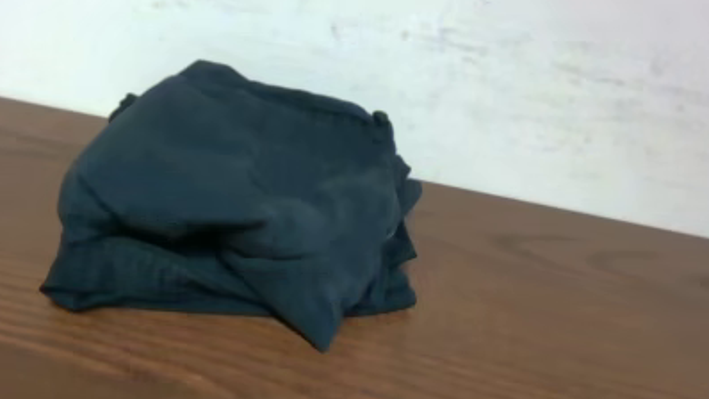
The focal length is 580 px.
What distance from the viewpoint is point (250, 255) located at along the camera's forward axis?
1.143ft

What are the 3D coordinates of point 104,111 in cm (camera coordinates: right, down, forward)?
(-26.4, -9.3, 59.6)

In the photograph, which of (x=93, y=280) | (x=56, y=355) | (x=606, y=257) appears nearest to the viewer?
(x=56, y=355)

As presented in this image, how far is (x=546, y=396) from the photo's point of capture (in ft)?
1.199

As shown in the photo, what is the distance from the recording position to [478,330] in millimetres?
411

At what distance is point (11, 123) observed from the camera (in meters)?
0.537

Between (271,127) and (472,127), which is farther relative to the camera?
(472,127)

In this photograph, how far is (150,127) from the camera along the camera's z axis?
1.236ft

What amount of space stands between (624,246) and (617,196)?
0.226 feet

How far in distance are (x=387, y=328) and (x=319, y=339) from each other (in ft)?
0.189

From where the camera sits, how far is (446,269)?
0.475 metres

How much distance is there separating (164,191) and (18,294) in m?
0.112

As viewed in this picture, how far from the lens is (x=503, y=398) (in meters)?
0.355

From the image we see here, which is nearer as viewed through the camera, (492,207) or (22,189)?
(22,189)

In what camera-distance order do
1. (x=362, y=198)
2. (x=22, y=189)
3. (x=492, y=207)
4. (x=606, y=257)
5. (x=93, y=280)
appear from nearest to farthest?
(x=93, y=280) < (x=362, y=198) < (x=22, y=189) < (x=606, y=257) < (x=492, y=207)

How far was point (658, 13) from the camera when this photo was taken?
555 mm

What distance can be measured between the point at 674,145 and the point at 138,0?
544 mm

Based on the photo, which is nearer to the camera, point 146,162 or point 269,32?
point 146,162

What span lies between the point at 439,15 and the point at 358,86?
0.098 metres

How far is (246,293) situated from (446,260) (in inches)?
7.55

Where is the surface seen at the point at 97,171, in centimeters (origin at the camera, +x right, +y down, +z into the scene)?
(-15.5, -1.7, 33.8)

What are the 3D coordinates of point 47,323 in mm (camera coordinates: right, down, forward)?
(-180, 72, 319)

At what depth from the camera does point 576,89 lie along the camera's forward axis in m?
0.585
